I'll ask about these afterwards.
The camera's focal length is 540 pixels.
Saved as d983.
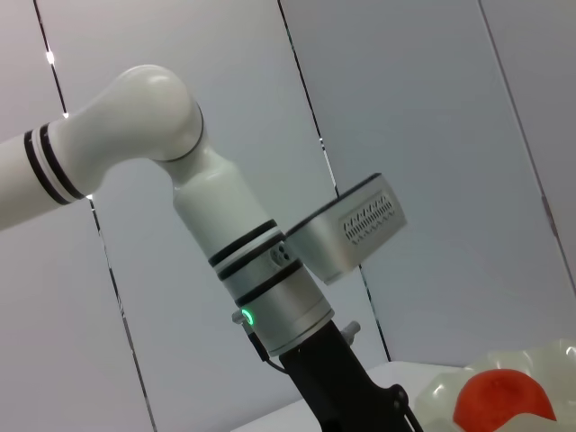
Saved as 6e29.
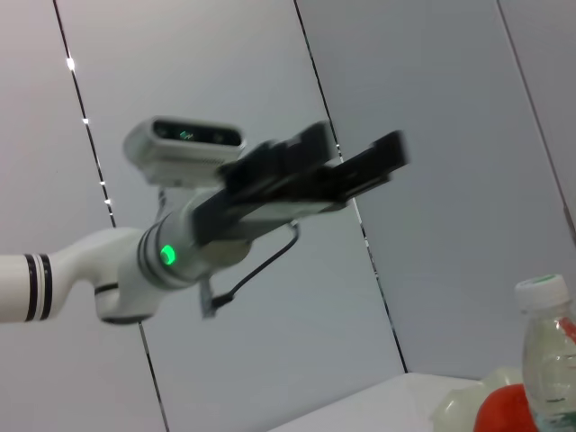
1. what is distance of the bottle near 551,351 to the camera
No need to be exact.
353 mm
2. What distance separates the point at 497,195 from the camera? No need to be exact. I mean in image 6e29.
680 mm
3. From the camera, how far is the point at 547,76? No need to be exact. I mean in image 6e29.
584 mm
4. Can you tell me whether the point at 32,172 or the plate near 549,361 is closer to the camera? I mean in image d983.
the point at 32,172
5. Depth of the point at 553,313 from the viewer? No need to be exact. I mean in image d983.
637 mm
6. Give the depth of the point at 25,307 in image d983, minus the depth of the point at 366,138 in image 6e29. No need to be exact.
-122 mm
